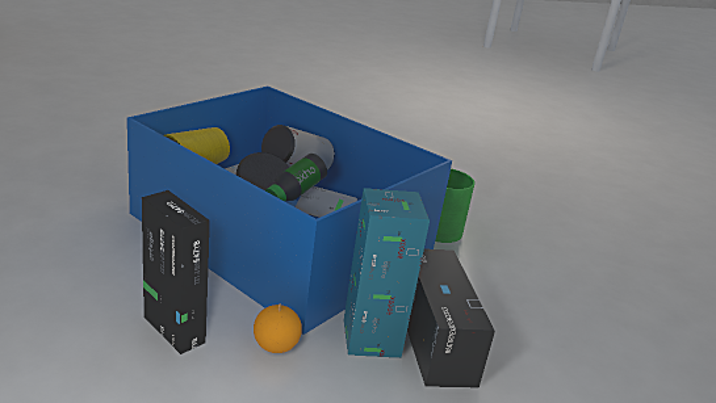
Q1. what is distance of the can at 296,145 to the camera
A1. ~100.4 cm

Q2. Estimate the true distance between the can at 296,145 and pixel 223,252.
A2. ~20.7 cm

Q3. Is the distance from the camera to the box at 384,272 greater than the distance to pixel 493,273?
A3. No

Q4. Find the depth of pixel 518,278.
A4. ~104.2 cm

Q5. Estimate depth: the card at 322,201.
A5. ~101.8 cm

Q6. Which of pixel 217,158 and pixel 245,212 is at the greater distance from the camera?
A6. Pixel 217,158

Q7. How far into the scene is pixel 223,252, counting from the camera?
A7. ~91.1 cm

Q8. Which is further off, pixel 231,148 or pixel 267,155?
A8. Pixel 231,148

